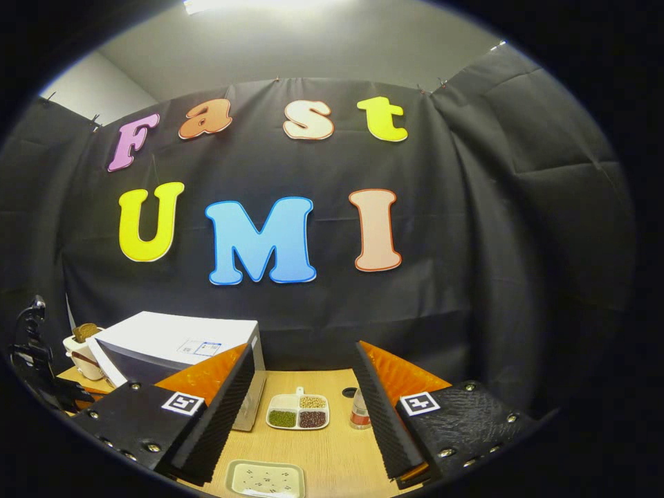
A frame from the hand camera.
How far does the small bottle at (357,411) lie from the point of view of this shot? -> Roughly 34.4 cm from the viewpoint.
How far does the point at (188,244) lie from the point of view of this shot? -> Roughly 59.1 cm from the viewpoint.
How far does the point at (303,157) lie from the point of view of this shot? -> Roughly 65.9 cm from the viewpoint.
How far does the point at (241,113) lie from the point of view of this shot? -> Roughly 63.3 cm from the viewpoint.
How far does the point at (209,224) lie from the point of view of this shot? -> Roughly 60.5 cm from the viewpoint.
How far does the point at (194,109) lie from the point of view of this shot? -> Roughly 59.6 cm from the viewpoint.
